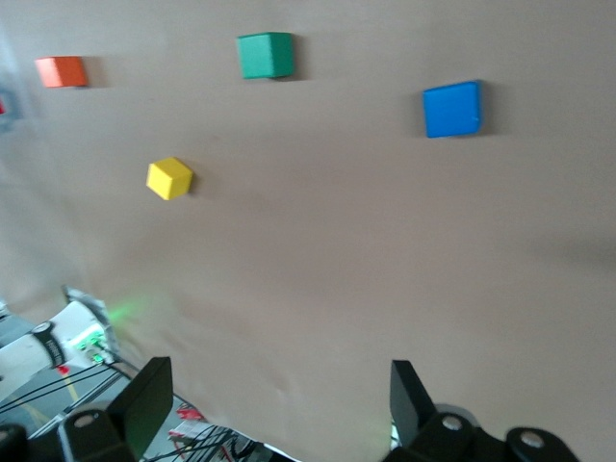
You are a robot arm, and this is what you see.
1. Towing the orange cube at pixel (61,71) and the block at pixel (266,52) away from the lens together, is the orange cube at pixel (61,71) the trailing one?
no
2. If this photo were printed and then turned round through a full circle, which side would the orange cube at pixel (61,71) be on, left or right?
left
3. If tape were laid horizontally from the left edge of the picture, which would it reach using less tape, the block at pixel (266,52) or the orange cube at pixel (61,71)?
the orange cube
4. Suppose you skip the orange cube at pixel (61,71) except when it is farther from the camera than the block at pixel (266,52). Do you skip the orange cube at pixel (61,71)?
no
